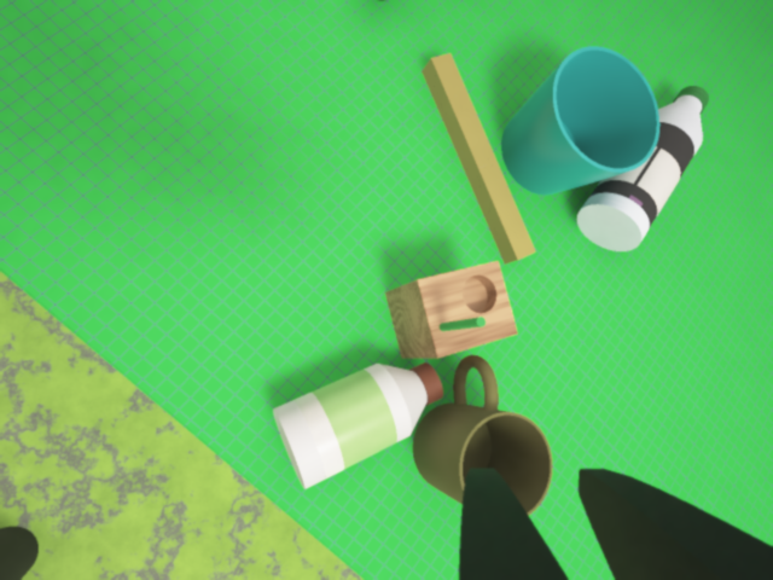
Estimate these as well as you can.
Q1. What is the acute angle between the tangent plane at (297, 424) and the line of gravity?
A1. 55°

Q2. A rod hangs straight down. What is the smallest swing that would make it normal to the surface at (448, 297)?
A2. 0°

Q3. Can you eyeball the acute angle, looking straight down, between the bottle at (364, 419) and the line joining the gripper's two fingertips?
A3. 22°

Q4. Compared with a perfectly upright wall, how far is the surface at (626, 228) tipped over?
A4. 0°

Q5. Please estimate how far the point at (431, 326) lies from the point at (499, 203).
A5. 15.1 cm

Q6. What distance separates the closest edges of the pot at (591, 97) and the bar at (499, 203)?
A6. 2.0 cm

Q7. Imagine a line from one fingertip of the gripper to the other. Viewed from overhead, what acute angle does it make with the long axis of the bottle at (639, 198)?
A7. 51°

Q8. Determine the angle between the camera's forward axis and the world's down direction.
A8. 20°

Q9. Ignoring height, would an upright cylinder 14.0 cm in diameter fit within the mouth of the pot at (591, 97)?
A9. no

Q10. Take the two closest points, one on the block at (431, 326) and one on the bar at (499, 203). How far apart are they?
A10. 5.1 cm

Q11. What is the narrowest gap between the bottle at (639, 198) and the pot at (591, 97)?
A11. 1.2 cm

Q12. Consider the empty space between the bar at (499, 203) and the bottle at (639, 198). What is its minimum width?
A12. 6.4 cm

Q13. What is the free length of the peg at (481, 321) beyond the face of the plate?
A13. 5.4 cm

